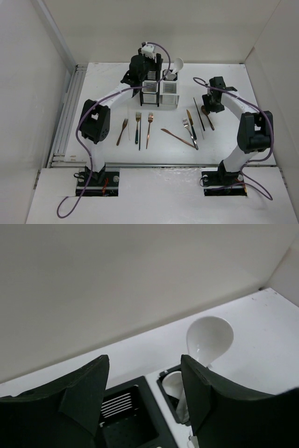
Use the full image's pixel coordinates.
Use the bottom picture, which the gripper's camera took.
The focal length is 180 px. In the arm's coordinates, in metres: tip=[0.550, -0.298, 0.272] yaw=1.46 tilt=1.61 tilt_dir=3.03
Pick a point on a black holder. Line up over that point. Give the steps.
Black holder: pixel (151, 401)
Spot straight below the gripper: (140, 433)
Offset right in the picture ≈ 0.014 m
Offset up in the picture ≈ 0.016 m
Picture right, in the arm's axes = (cos(yaw), sin(yaw)) = (cos(1.46), sin(1.46)) = (0.111, 0.994)
Picture up, in the arm's axes = (-sin(yaw), cos(yaw)) = (-0.994, 0.111)
Move = offset right × picture right + offset up × picture up = 0.014 × (0.111, 0.994) + 0.016 × (-0.994, 0.111) = (-0.014, 0.016) m
Target = tip + move = (0.550, -0.298) + (-0.014, 0.016) = (0.536, -0.282) m
Length of the move = √((-0.014)² + 0.016²) = 0.021 m
Lined up to begin with (within 0.02 m)? 0.021 ≥ 0.02, so no
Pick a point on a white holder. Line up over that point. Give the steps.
White holder: pixel (173, 383)
Spot straight below the gripper: (140, 433)
Offset right in the picture ≈ 0.048 m
Offset up in the picture ≈ 0.048 m
Picture right, in the arm's axes = (cos(yaw), sin(yaw)) = (cos(1.46), sin(1.46)) = (0.111, 0.994)
Picture up, in the arm's axes = (-sin(yaw), cos(yaw)) = (-0.994, 0.111)
Move = offset right × picture right + offset up × picture up = 0.048 × (0.111, 0.994) + 0.048 × (-0.994, 0.111) = (-0.042, 0.053) m
Target = tip + move = (0.550, -0.298) + (-0.042, 0.053) = (0.508, -0.245) m
Length of the move = √((-0.042)² + 0.053²) = 0.068 m
Lined up to begin with (within 0.02 m)? 0.068 ≥ 0.02, so no
